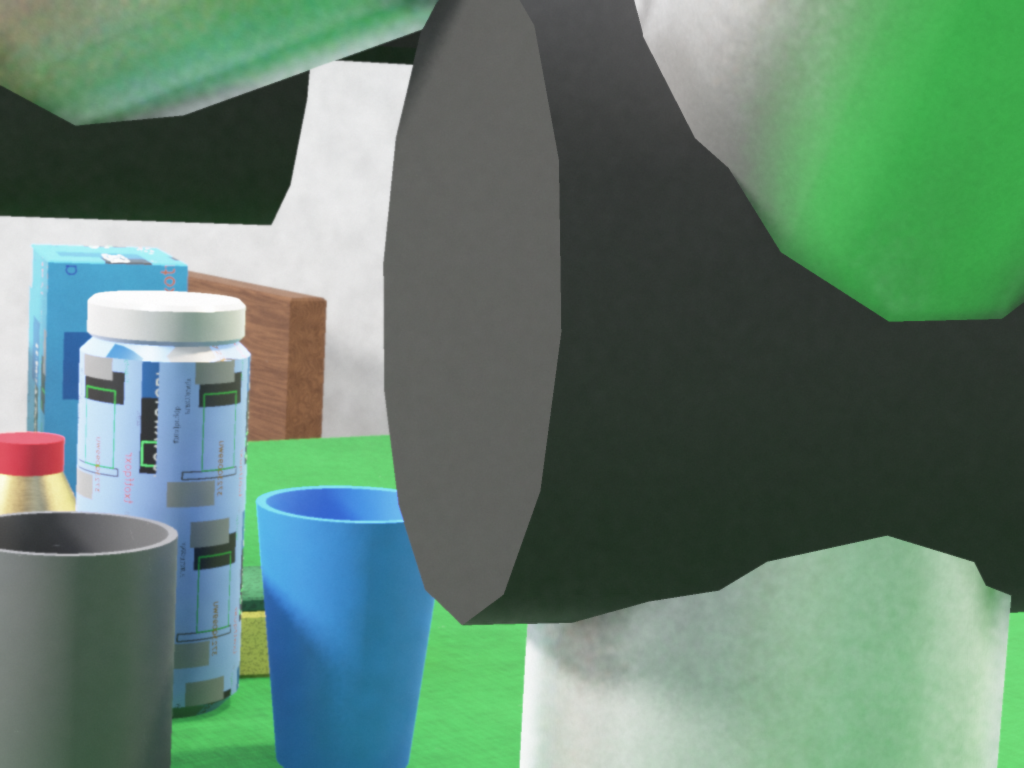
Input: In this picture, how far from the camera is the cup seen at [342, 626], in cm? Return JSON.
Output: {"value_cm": 69}
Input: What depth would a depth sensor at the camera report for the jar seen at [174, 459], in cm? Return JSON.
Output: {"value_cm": 75}
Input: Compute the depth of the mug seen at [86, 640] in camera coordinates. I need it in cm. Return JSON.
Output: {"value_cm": 66}
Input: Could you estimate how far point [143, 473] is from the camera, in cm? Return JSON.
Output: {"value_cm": 75}
